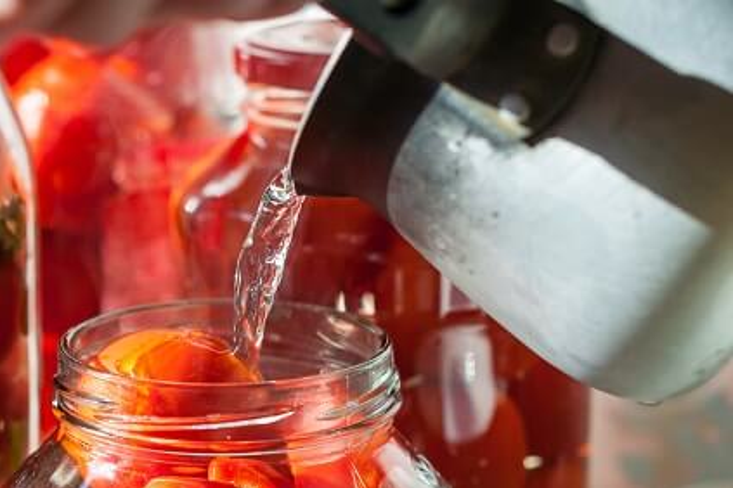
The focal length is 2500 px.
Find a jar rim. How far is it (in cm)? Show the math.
Location: (233, 404)
Edges: (56, 393), (399, 379)
Size in pixels = sqrt((399 - 56)^2 + (393 - 379)^2) = 343 px
Real size: about 8.5 cm
Distance from the camera = focal length * real size / size in pixels = 2500 * 8.5 / 343 = 62.0 cm
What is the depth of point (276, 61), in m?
0.749
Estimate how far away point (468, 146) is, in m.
0.566
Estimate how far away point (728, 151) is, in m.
0.544
